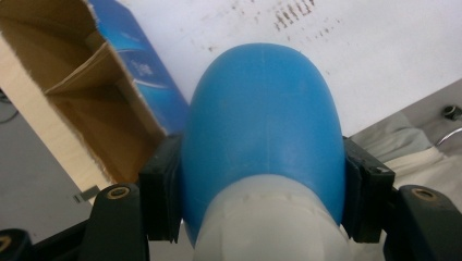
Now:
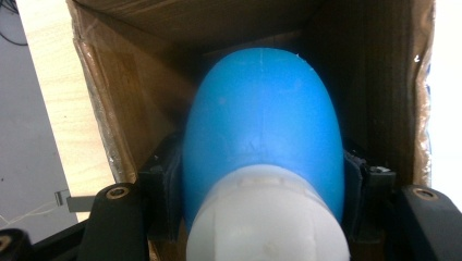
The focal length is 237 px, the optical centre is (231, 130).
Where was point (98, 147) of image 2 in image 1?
[85, 156]
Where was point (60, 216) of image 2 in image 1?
hidden
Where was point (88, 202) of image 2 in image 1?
[93, 190]
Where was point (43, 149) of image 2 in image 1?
[57, 197]
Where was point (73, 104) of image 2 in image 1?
[61, 138]
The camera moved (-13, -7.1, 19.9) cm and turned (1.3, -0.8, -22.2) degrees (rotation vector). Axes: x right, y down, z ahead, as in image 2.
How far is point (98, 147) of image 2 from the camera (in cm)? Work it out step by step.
Same point in image 1: (85, 156)
Lens distortion: small
Without the rotation = (85, 156) rotated by (-1.3, 0.8, 22.2) degrees = (89, 105)
Shift in y = 105 - 147 = -42 px
Pixels from centre = 105 - 130 = -25 px
Depth = (focal length · move down - pixels from centre · move ahead) / shift = (237 · (-7.1) - (-25) · 19.9) / (-42) = (-1682.7 - (-497.5)) / (-42) = -1185.2 / (-42) = 28.2 cm
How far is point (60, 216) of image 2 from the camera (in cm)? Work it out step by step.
Same point in image 1: hidden, so can't triangulate
Depth ≈ 108.0 cm
